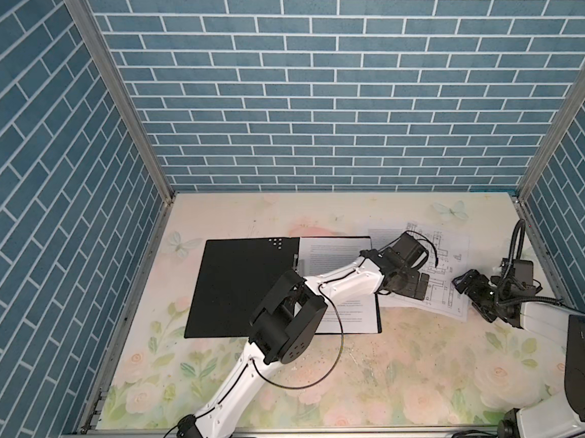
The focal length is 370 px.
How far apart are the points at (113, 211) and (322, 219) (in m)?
0.577
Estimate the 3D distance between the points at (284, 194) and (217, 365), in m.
0.581
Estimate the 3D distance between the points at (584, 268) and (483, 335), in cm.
33.3
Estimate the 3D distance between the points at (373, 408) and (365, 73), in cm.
81.0
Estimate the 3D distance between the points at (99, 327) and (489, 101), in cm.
116.0
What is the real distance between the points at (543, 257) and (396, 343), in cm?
57.6
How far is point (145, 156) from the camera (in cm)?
113.6
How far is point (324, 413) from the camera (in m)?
0.810
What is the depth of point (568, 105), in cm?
101.1
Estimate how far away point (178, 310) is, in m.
0.969
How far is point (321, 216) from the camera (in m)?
1.190
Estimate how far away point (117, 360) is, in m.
0.889
